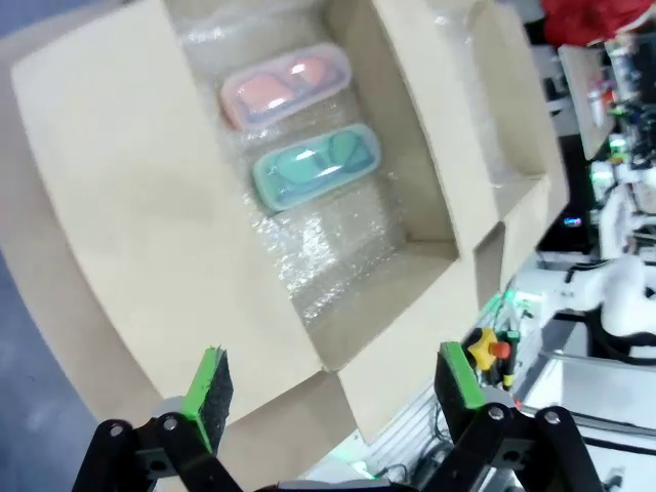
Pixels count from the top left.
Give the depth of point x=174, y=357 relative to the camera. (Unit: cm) 25.9 cm
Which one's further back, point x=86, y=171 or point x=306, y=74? Point x=306, y=74
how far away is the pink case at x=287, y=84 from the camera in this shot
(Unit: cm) 38.3 cm
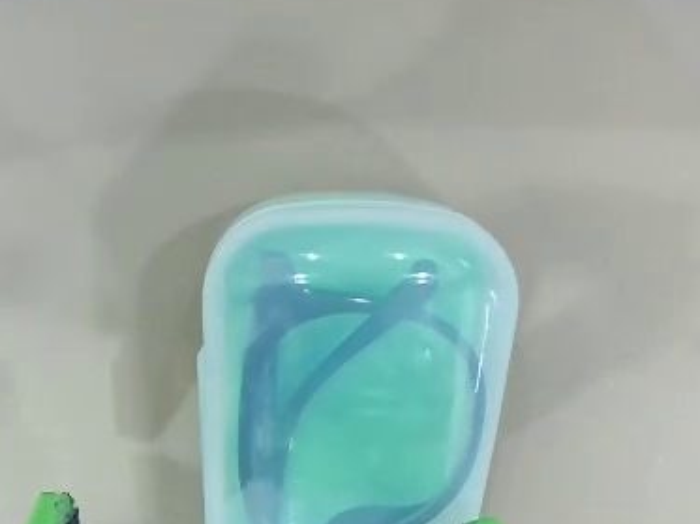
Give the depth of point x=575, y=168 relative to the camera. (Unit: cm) 14.5 cm
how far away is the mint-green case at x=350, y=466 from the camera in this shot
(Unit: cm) 14.0 cm
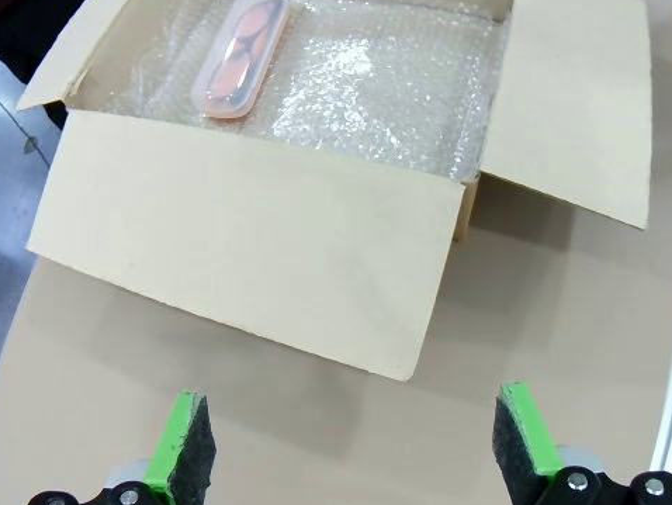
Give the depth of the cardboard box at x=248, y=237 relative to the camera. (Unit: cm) 33.9 cm
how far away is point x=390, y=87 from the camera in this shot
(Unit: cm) 45.7 cm
